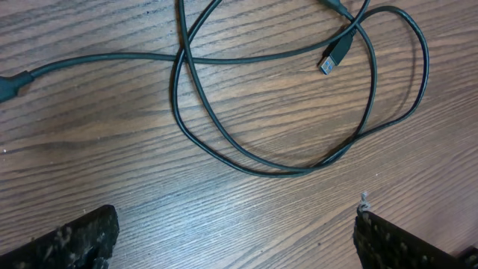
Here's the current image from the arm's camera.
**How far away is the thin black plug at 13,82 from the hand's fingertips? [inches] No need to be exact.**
about 6 in

